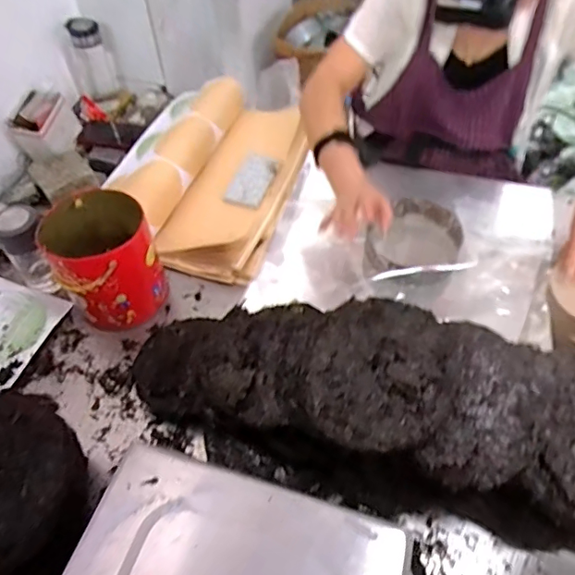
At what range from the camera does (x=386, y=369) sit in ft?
2.09

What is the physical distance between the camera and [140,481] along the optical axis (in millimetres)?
562

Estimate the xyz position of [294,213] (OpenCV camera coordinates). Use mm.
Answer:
(14, -146, 1009)

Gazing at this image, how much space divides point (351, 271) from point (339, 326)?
1.333 ft

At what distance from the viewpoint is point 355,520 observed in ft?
1.74

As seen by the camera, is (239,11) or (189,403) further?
(239,11)

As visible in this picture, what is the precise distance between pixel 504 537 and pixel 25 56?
1262mm

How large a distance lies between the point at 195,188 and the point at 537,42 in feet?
2.20

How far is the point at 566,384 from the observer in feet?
2.12

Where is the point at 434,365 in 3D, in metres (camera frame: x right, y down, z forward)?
(0.177, 0.095, 0.623)

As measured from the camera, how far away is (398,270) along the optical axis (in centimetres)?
90.4

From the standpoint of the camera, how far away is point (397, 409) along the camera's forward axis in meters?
0.60

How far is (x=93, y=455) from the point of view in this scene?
0.77 metres

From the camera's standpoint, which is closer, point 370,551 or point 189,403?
point 370,551

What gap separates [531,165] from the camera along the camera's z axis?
160.3 cm

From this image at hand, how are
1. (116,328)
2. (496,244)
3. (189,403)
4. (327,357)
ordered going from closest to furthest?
(327,357), (189,403), (116,328), (496,244)

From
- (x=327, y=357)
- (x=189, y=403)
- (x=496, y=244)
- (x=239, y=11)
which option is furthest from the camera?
(x=239, y=11)

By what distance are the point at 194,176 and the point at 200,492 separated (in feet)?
2.20

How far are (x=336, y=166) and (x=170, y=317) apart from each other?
387 millimetres

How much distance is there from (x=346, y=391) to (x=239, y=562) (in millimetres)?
222

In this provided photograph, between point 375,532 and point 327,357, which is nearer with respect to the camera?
point 375,532

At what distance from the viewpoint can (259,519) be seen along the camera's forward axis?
53.6cm

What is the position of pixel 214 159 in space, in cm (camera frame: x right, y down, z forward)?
(-15.3, -26.6, 106.9)
